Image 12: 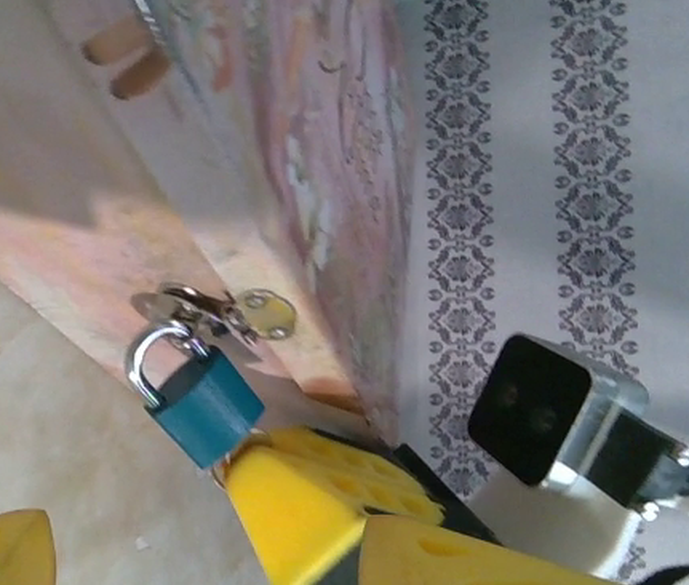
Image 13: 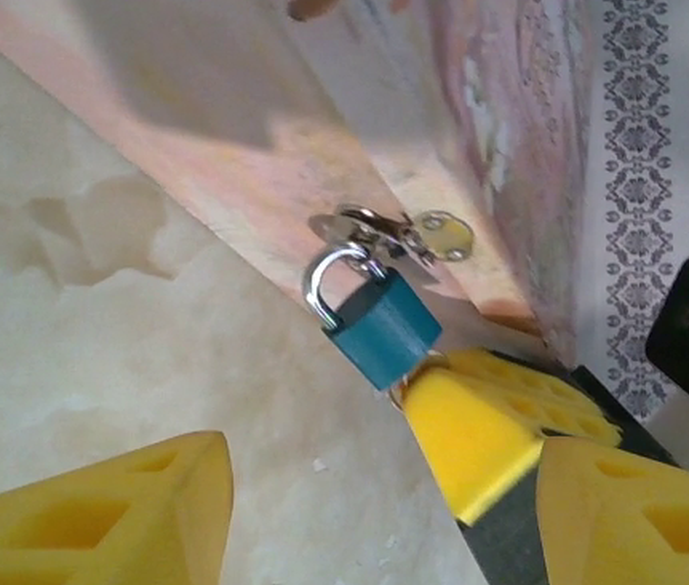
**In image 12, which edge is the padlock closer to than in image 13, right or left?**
Left

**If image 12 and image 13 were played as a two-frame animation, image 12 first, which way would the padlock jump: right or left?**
Right

